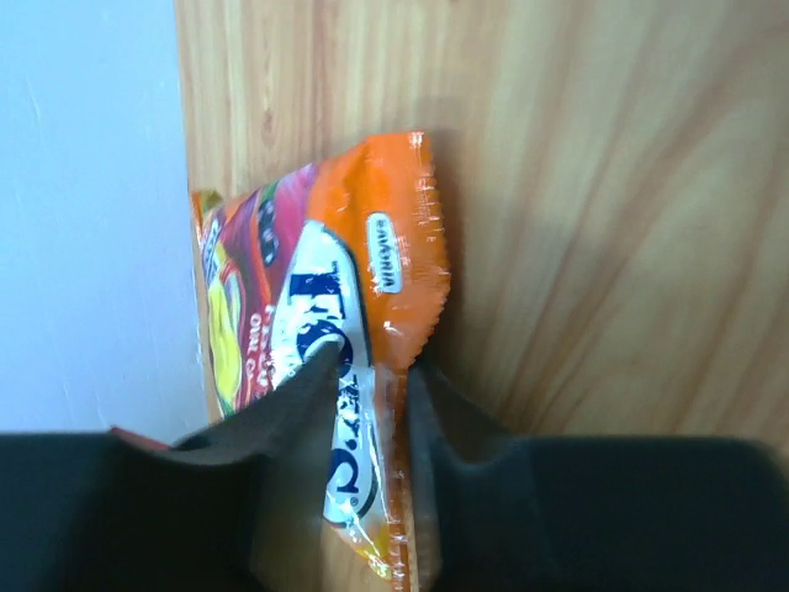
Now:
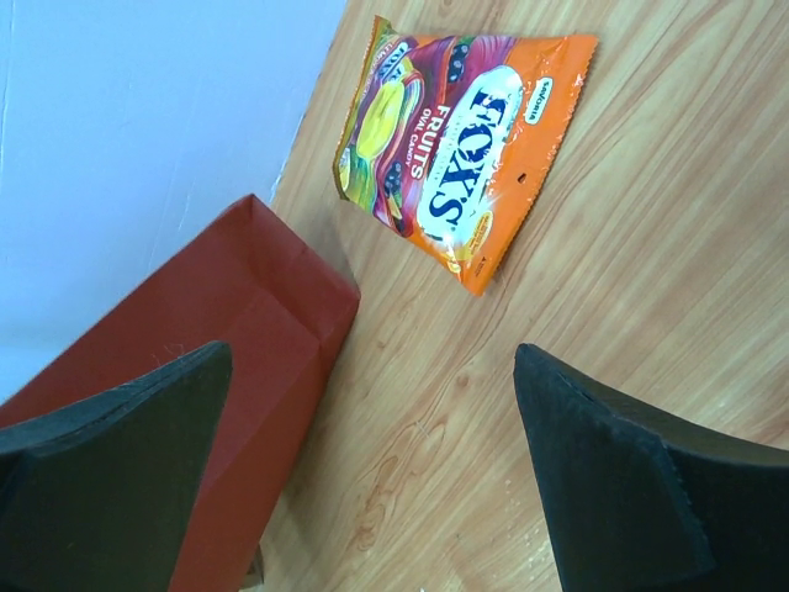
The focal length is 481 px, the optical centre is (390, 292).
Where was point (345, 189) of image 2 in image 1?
hidden
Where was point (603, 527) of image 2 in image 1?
on the gripper
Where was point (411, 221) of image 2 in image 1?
hidden
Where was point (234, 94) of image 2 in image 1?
[96, 291]
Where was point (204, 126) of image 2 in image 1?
[77, 340]
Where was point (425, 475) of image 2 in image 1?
out of view
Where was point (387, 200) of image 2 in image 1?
hidden
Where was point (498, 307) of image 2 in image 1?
out of view
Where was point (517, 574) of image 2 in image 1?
out of view
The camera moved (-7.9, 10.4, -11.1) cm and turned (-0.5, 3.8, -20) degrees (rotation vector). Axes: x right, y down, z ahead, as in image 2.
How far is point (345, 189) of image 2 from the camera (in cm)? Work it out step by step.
Match in image 1: hidden, so can't triangulate
Depth ≈ 33.5 cm
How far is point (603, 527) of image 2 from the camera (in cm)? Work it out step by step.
Match in image 1: it moves with the camera, so can't triangulate
Depth ≈ 8.9 cm
